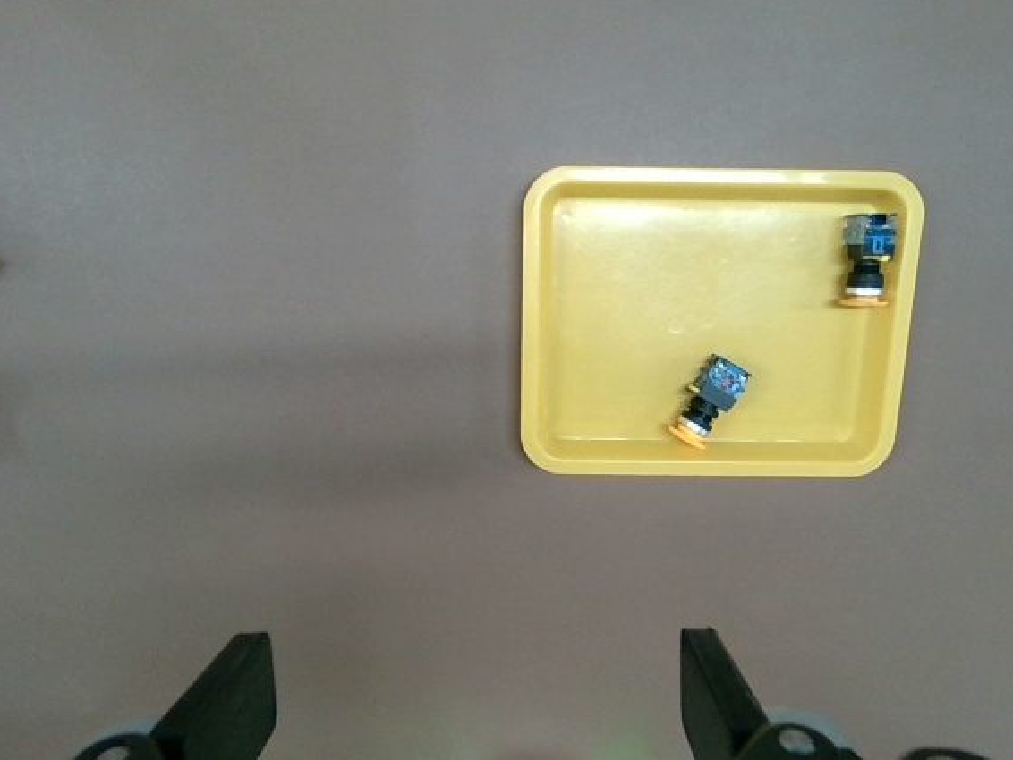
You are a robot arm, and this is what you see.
(1) Would a 30 in slot accommodate the tray @ (627, 319) widthwise?
Solution: yes
(2) Along the viewing direction, how far away is the tray @ (627, 319)? Measure in inches. Reply in plain English.
Solution: It's 24.2 in away.
